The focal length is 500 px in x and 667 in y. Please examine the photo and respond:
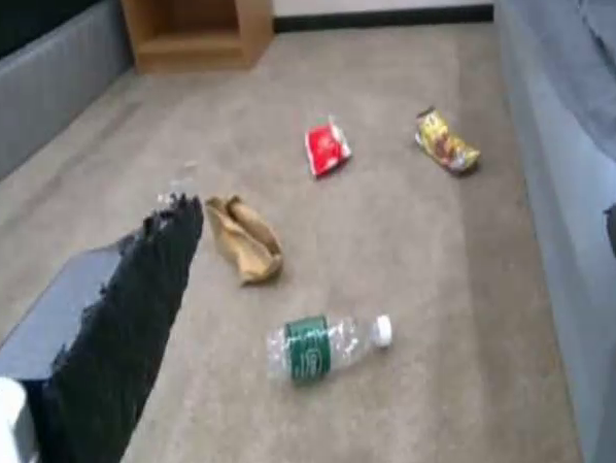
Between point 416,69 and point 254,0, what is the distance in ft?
2.000

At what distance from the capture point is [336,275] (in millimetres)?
879

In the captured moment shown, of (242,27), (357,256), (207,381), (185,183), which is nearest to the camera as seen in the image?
(207,381)

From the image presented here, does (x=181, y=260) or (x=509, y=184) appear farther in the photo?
(x=509, y=184)

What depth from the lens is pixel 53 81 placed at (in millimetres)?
1478

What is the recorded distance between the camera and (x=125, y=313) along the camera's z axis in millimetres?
92

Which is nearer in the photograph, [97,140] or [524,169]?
[524,169]

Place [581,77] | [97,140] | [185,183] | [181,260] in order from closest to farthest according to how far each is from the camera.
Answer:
[181,260], [581,77], [185,183], [97,140]

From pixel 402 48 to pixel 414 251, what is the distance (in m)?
0.930

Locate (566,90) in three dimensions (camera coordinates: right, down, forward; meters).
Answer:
(0.298, -0.122, 0.545)

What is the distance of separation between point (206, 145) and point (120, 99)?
1.596 feet

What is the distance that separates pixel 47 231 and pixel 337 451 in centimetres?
78.3

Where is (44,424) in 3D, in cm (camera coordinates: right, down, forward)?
(-3.7, 2.0, 7.5)

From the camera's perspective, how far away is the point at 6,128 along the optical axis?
133.4cm

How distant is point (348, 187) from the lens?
1.081m

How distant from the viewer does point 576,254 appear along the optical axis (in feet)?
1.578

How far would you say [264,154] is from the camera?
48.99 inches

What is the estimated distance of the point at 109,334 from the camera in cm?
8.7

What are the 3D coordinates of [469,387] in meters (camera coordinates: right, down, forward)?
(0.220, 0.159, 0.666)

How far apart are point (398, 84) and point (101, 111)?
0.894 meters

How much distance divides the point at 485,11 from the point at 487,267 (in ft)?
3.879

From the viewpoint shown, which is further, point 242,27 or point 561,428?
point 242,27

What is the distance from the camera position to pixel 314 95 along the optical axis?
4.831 ft
